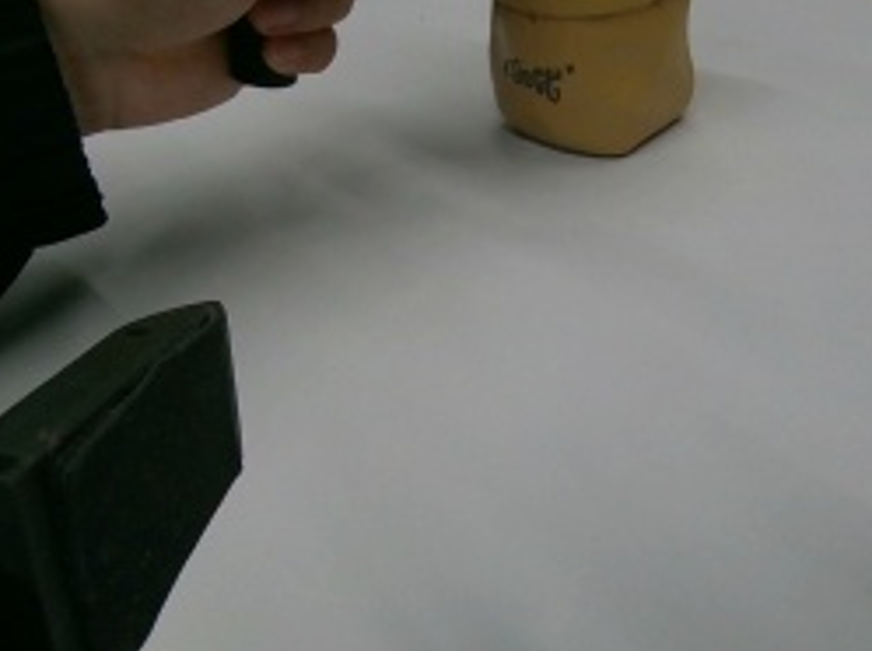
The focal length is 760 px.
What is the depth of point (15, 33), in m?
0.21
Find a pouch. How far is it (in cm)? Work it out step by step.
Pixel: (590, 33)
Edge pixels: (492, 31), (688, 31)
Span in pixels = 688 - 492 = 196 px
Actual span ≈ 7.7 cm
Depth = focal length * actual span / span in pixels = 760 * 7.7 / 196 = 29.9 cm
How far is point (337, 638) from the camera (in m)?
0.16
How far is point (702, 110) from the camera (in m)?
0.33
